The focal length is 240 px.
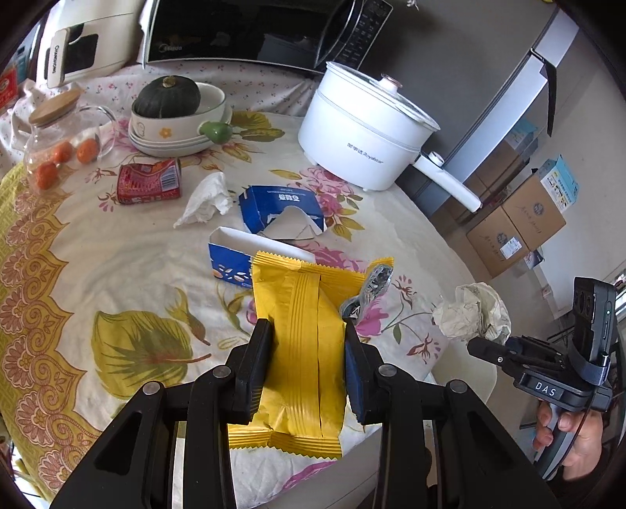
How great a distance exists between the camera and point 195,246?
0.786 feet

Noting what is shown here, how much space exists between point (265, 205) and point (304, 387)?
217 millimetres

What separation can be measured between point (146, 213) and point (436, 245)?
0.480 metres

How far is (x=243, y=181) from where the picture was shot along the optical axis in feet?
1.025

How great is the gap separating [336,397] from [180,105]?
0.360 metres

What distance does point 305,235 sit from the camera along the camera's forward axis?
0.982ft

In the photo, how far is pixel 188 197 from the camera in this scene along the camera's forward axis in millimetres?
268

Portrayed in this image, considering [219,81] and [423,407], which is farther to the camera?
[219,81]

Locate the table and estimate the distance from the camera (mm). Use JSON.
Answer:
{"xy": [117, 274], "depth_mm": 187}

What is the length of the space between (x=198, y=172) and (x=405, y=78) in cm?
59.4

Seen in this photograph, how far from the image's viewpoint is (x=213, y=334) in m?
0.202

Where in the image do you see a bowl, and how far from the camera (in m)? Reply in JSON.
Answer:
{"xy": [176, 121], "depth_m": 0.234}

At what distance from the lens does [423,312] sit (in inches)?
12.01

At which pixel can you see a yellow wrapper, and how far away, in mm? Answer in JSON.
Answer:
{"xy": [301, 313], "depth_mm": 110}

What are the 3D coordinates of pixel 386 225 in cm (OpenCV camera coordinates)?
(13.6, -6.5, 38.5)

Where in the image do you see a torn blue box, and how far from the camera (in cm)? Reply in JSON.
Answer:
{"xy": [282, 207], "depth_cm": 27.8}

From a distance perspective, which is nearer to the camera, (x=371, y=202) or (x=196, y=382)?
(x=196, y=382)

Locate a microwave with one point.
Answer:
[243, 31]

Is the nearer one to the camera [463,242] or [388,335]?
[388,335]

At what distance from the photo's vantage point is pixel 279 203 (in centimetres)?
28.0

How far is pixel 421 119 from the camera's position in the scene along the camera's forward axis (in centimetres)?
26.9

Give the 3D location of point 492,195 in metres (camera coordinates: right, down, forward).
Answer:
(1.034, -0.378, 0.993)

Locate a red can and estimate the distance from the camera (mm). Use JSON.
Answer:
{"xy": [150, 181], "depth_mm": 225}
